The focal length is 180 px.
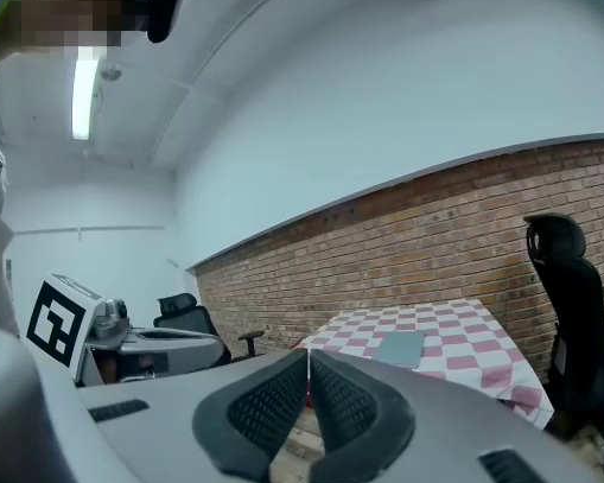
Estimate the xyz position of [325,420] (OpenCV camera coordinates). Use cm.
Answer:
(1.2, 9.1, 6.6)

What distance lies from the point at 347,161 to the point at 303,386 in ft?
3.507

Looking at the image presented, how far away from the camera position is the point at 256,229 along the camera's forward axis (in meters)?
1.416

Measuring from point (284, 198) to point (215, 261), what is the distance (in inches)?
53.92

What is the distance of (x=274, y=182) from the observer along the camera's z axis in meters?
1.301

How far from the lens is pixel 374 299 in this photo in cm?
99.7

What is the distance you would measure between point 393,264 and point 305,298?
0.679 metres

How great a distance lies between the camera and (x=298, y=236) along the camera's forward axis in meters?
1.336

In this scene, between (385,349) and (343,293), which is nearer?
(385,349)

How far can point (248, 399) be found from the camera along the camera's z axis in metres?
0.050

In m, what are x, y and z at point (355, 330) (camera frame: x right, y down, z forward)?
(0.248, 0.412, 0.753)

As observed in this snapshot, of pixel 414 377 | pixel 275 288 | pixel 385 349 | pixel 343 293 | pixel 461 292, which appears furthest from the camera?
pixel 275 288

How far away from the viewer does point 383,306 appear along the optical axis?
96.0cm

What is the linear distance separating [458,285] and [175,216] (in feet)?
11.359

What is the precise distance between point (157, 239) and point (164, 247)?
0.541ft

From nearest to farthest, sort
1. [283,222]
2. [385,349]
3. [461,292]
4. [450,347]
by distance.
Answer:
[450,347], [385,349], [461,292], [283,222]

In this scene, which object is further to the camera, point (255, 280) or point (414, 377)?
point (255, 280)

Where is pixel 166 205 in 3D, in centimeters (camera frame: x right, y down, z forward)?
(-216.3, -60.7, 251.0)

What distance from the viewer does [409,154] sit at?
2.537 feet

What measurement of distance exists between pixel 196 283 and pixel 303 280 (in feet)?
6.672

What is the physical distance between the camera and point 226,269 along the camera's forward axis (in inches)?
76.53

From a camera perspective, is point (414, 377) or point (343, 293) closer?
point (414, 377)

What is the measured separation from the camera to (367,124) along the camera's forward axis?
2.937 feet
